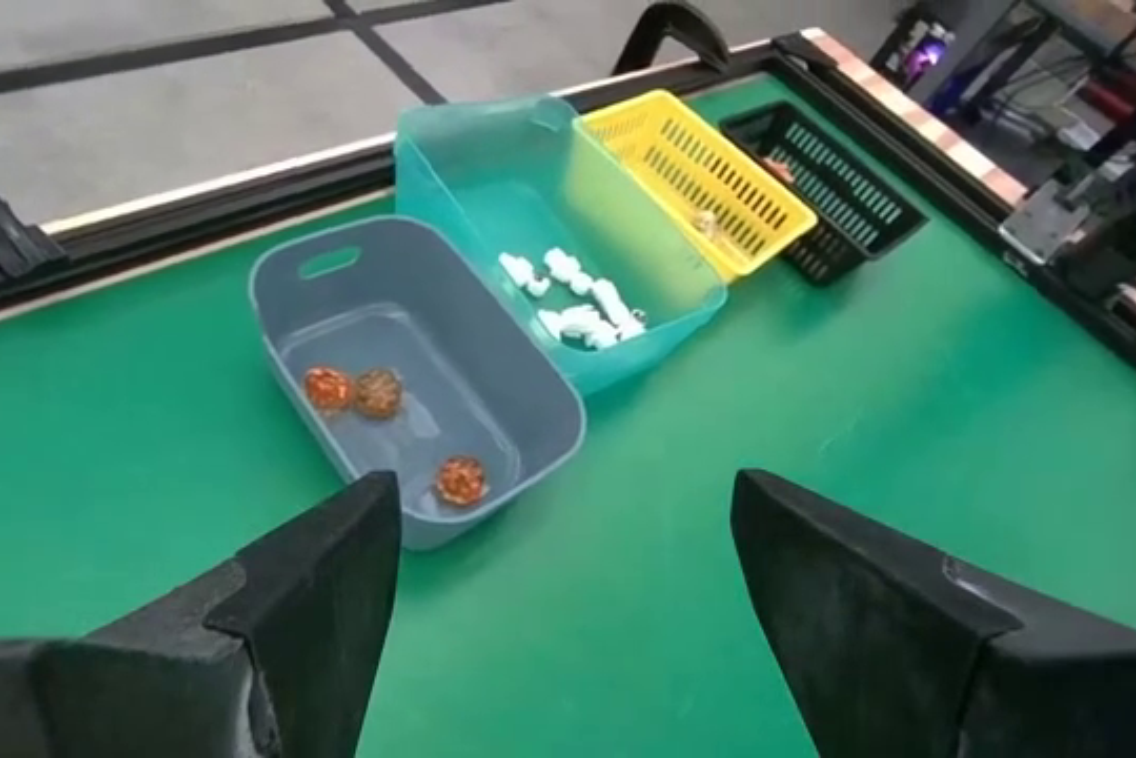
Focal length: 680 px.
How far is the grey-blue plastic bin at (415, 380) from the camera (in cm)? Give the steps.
Real size ≈ 11.2 cm
Edge pixels: (311, 433), (499, 297)
Apparent size = √((499 − 311)² + (433 − 297)²) = 232 px
Distance from the camera = focal length × real size / apparent size = 680 × 11.2 / 232 = 32.8 cm
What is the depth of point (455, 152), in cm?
43.1
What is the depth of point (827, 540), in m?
0.08
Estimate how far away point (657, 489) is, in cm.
38.2
